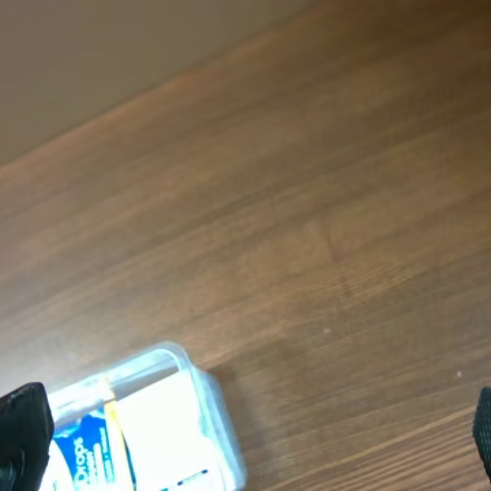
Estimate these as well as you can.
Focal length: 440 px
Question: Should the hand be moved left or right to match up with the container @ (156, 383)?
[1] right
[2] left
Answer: [2]

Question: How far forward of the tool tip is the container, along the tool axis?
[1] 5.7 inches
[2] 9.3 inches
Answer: [2]

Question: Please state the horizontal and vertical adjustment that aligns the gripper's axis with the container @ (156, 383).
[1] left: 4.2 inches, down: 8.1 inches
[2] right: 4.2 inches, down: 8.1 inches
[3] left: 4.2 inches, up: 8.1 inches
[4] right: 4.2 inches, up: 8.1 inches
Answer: [1]

